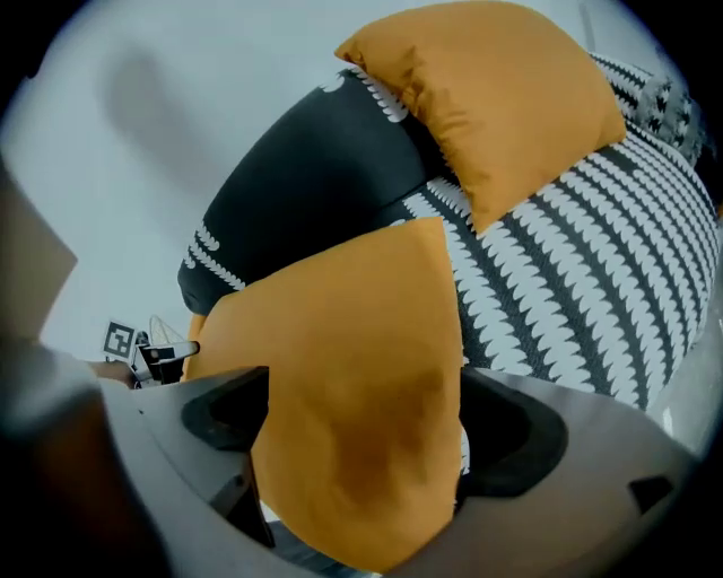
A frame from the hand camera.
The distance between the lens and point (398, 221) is 33.5 centimetres.
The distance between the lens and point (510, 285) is 16.6 centimetres.
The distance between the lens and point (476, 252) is 21.2 centimetres.
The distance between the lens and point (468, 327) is 17.3 centimetres.
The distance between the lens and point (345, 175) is 31.7 centimetres.
